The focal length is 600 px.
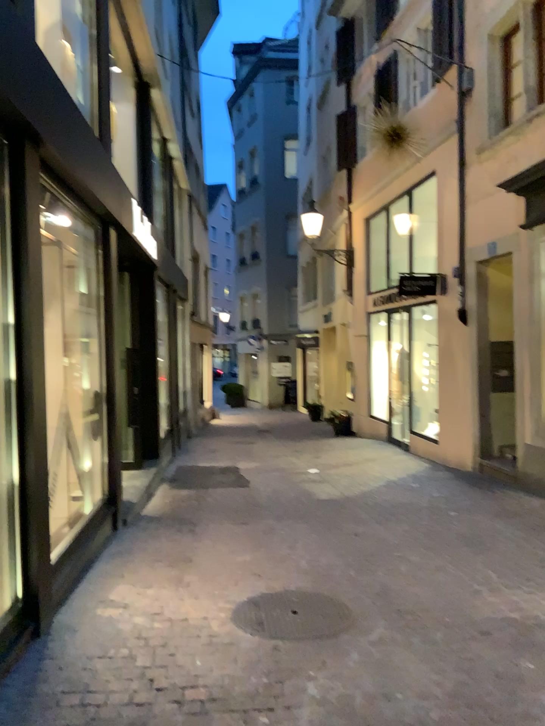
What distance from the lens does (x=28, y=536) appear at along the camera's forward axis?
2994mm

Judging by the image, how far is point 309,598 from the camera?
3.48m

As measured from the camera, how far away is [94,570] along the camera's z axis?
3.99 m

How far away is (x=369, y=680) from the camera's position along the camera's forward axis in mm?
2607

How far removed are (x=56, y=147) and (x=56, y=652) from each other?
257 cm

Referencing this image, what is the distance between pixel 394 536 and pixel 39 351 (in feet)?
10.0

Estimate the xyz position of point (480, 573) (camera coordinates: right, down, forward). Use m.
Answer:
(1.37, 1.43, 3.97)

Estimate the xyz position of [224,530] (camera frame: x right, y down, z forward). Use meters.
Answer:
(-0.38, 1.43, 4.91)

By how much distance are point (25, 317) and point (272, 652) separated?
201 centimetres

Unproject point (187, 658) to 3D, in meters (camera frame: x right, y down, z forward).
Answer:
(-0.39, 1.42, 2.83)

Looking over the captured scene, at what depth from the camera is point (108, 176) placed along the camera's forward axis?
3961mm

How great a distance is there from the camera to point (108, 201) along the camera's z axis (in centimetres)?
403

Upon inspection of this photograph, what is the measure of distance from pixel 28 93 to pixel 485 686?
324 cm

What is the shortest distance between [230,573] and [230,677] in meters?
1.41

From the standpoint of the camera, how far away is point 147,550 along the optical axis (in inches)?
174

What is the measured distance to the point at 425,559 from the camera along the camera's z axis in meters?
4.25

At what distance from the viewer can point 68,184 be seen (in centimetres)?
379
